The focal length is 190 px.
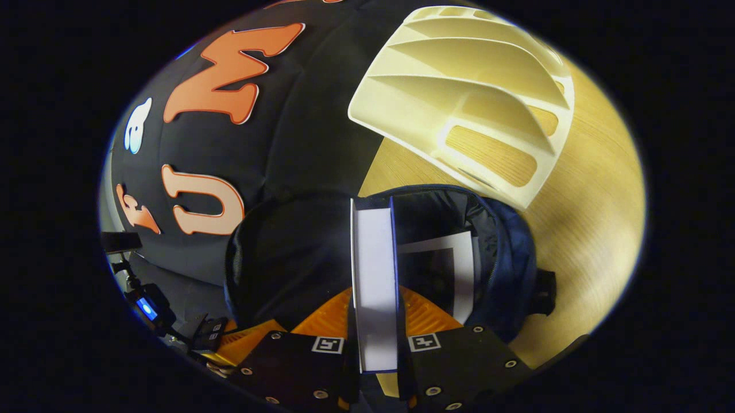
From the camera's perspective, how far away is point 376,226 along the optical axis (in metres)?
0.14

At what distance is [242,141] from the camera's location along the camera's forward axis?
1.127 ft

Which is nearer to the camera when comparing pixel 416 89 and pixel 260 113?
pixel 416 89

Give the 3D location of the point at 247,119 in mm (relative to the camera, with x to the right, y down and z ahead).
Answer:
(-286, -244, 313)

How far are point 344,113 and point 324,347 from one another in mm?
503

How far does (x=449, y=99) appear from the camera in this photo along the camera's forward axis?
0.773 ft

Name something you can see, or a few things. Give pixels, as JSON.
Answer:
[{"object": "wooden tabletop", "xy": [585, 229]}]

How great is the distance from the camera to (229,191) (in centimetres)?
40.9

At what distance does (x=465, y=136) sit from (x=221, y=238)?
75.0cm

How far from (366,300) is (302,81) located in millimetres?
481

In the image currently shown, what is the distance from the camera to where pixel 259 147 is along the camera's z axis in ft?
1.24

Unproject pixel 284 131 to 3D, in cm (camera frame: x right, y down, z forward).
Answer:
(-20.6, -22.2, 38.0)

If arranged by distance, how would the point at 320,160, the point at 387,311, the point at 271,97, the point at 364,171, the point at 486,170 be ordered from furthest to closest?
the point at 364,171, the point at 320,160, the point at 271,97, the point at 486,170, the point at 387,311

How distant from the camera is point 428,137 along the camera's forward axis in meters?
0.29

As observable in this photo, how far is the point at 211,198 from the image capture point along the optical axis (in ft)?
1.28

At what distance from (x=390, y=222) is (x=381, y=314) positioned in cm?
7.8

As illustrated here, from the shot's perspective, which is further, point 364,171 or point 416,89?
point 364,171

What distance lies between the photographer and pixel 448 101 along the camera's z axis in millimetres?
239
